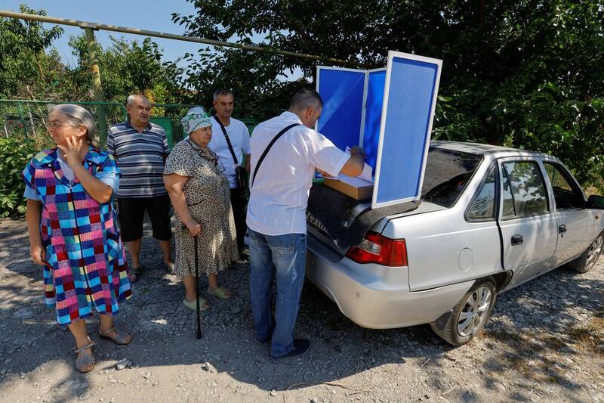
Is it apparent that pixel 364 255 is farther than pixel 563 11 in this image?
No

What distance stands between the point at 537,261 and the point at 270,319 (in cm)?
236

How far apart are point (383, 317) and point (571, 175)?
2.58 metres

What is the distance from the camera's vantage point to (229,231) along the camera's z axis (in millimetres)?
3139

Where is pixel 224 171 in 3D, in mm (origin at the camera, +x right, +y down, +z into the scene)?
(-737, -288, 3336)

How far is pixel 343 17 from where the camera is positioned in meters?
6.34

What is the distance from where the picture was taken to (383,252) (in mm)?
2205

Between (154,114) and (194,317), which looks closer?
(194,317)

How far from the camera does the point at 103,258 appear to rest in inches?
91.3

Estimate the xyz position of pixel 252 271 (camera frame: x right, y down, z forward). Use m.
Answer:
(-0.36, 0.50, 2.53)

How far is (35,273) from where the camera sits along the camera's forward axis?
149 inches

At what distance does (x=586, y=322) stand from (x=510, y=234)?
4.66 feet

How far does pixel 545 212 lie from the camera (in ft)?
9.96

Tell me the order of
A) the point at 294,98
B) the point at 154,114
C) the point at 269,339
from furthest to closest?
the point at 154,114
the point at 269,339
the point at 294,98

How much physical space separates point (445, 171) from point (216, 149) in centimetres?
212

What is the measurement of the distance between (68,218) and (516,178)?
10.8 feet

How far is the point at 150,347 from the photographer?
264cm

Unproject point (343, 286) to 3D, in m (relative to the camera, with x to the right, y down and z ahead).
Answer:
(0.28, 0.57, 2.33)

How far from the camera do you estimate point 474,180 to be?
257 cm

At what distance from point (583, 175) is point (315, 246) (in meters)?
5.00

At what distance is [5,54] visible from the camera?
1414 cm

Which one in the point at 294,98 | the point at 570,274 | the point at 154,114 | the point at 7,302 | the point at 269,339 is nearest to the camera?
the point at 294,98
